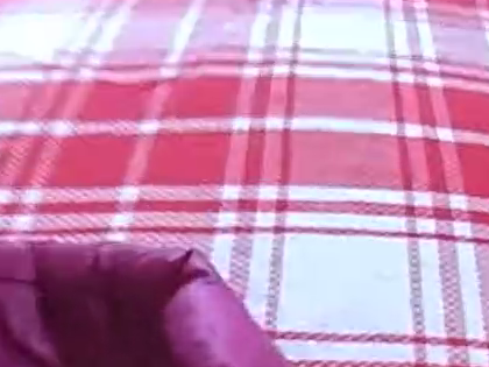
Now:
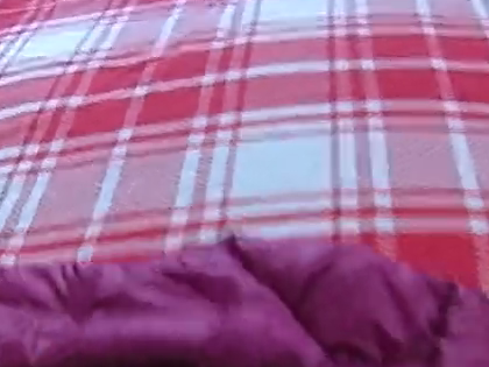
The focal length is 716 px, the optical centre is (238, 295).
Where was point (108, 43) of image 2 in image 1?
[105, 45]
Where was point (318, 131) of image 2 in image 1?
[390, 232]
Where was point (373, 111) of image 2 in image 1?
[457, 210]
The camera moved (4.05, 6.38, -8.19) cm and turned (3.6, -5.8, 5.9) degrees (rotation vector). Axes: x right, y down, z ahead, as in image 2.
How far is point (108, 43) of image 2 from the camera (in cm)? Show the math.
Same point in image 1: (105, 45)
Lens distortion: too large to triangulate
Depth by eye ≈ 43.4 cm
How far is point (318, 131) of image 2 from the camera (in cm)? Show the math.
Same point in image 1: (390, 232)
Lens distortion: small
Corrected for the turn = (390, 232) rotated by (-3.6, 5.8, -5.9) degrees = (462, 257)
Shift in x = 462 - 318 = 144 px
Pixels from centre = 462 - 238 = 224 px
Depth = (focal length · move right - pixels from centre · move ahead) / shift = (716 · 4.05 - 224 · (-8.19)) / 144 = (2899.8 - (-1834.56)) / 144 = 4734.36 / 144 = 32.9 cm
